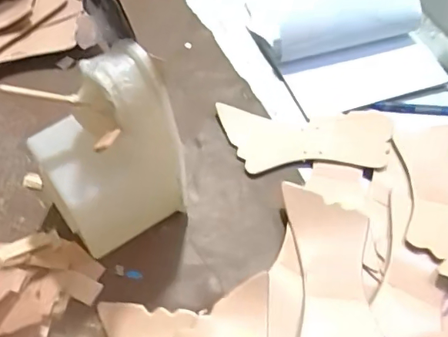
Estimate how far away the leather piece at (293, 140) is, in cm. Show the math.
Edges: (220, 124), (392, 135)
True size ≈ 20.9 cm
Size in the image = √((392 − 220)² + (135 − 124)²) = 172 px
Focal length ≈ 500 px
Distance = focal length × true size / size in the image = 500 × 20.9 / 172 = 60.8 cm
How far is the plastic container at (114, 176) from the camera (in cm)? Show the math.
Edges: (80, 60), (158, 223)
True size ≈ 17.2 cm
Size in the image = √((158 − 80)² + (223 − 60)²) = 181 px
Distance = focal length × true size / size in the image = 500 × 17.2 / 181 = 47.5 cm
